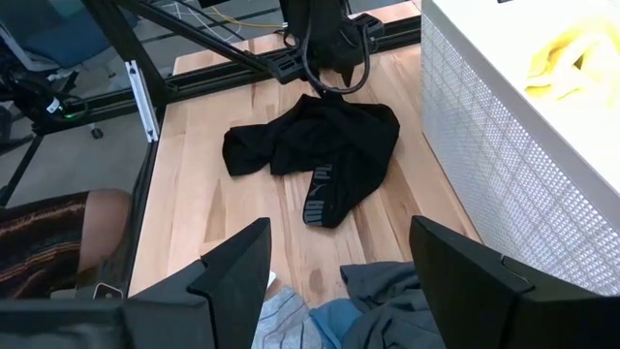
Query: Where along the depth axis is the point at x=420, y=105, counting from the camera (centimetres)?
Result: around 54.3 cm
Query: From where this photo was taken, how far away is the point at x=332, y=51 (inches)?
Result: around 16.3 in
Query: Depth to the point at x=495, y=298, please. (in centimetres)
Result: around 6.3 cm
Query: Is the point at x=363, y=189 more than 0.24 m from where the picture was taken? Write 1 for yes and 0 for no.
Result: 1
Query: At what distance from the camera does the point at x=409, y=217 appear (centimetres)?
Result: around 41.6 cm
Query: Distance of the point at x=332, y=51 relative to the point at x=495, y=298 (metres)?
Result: around 0.399 m
